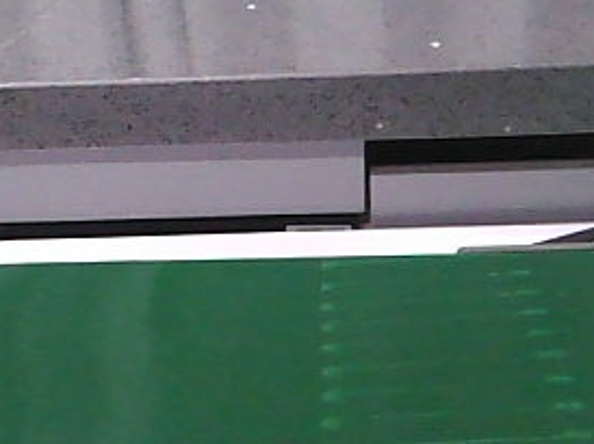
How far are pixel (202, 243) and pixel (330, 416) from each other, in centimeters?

29.5cm

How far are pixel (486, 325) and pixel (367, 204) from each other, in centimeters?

25.4cm

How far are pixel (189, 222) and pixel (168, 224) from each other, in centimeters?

1.3cm

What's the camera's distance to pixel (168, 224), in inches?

25.0in

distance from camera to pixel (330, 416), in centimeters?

33.2cm

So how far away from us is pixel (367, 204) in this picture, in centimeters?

62.7cm

